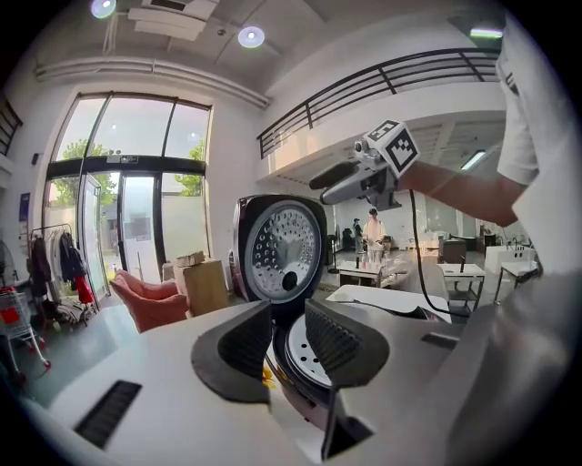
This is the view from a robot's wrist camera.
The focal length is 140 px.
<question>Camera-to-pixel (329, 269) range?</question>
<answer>4.27 meters</answer>
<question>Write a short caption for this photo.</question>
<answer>Gripper facing a rice cooker in a bright, high-ceilinged room</answer>
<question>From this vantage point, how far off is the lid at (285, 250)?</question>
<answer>0.30 meters</answer>
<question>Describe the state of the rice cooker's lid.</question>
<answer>The lid is raised open.</answer>
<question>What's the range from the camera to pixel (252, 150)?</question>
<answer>3.25 meters</answer>
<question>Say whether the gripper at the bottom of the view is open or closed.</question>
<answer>Open, with a gap</answer>
